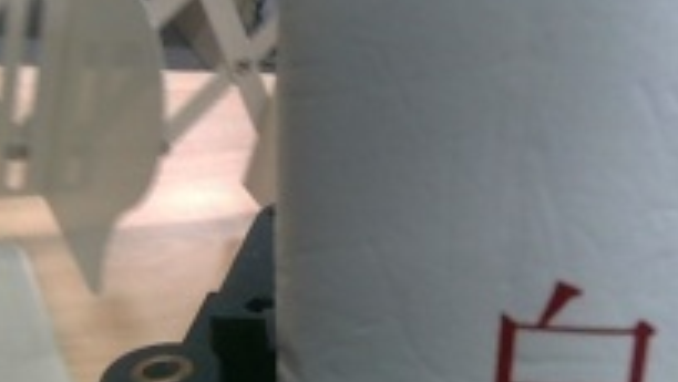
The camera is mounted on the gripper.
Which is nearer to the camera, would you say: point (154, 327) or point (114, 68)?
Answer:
Point (114, 68) is nearer.
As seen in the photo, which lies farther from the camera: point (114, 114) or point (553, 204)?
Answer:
I think point (114, 114).
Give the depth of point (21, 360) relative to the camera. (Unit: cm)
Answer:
Point (21, 360) sits about 30.7 centimetres away.
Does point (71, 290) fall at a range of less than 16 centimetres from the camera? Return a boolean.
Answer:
False
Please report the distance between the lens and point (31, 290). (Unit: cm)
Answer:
33.8 centimetres, roughly.
